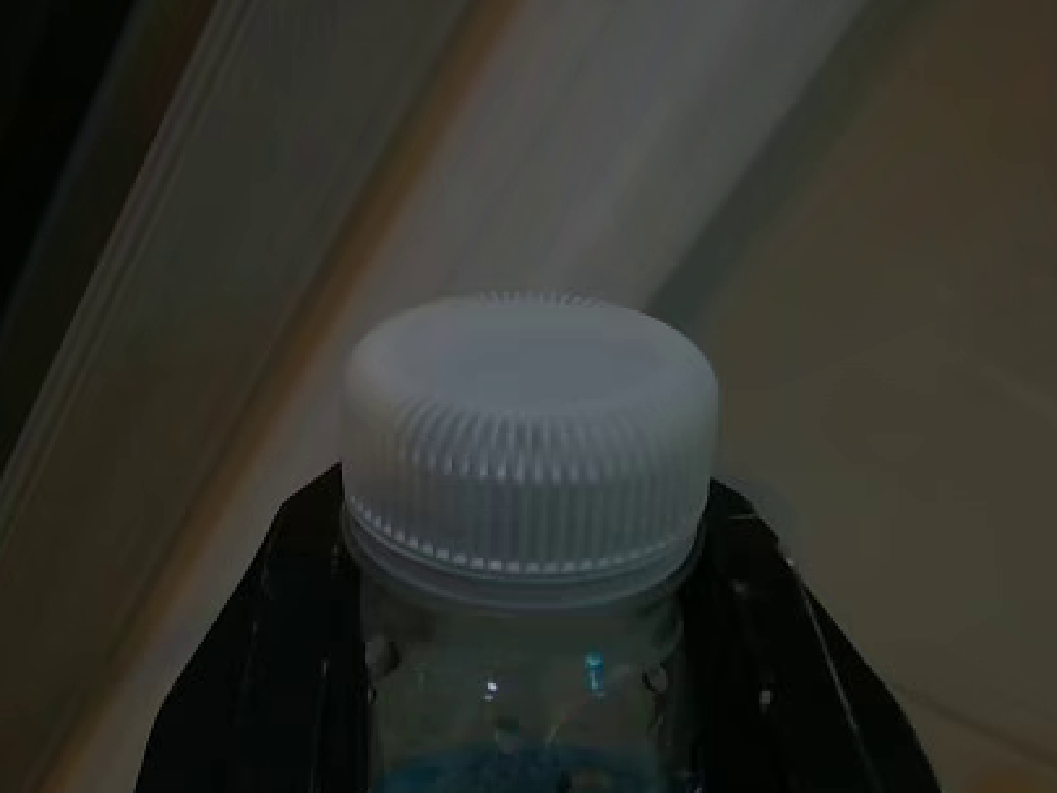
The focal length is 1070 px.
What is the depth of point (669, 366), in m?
0.08
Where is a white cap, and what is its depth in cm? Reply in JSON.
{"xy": [531, 431], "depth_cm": 6.9}
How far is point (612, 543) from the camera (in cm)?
7.1
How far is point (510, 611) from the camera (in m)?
0.07
